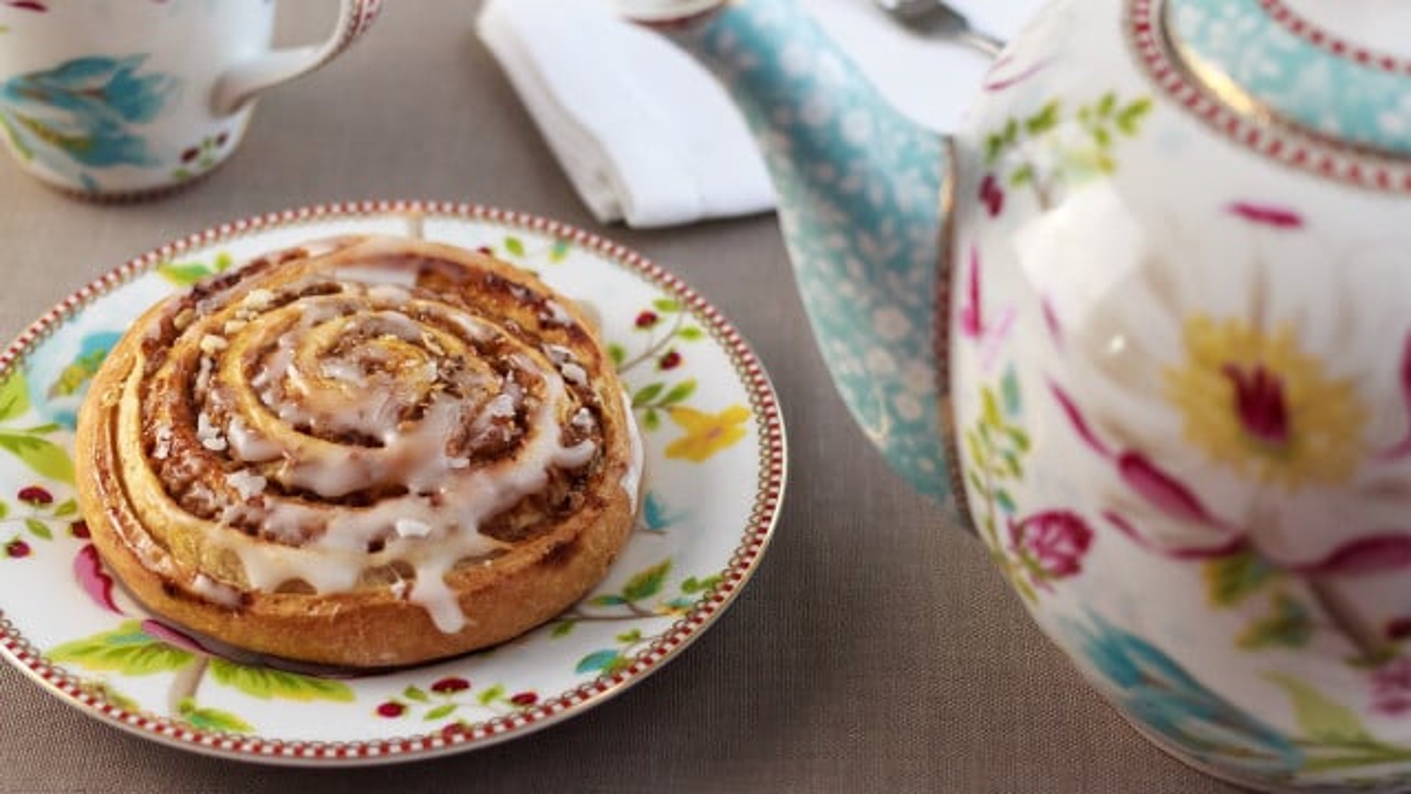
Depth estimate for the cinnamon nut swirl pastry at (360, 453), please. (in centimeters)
59.6 centimeters.
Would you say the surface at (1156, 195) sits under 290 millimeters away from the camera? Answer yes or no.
No.
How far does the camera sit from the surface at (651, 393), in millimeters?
677 millimeters.
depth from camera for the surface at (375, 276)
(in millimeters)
676 millimeters.
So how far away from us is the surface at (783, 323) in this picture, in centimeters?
74.4 centimeters.
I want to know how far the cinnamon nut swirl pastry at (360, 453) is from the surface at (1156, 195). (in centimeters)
18.9 centimeters.
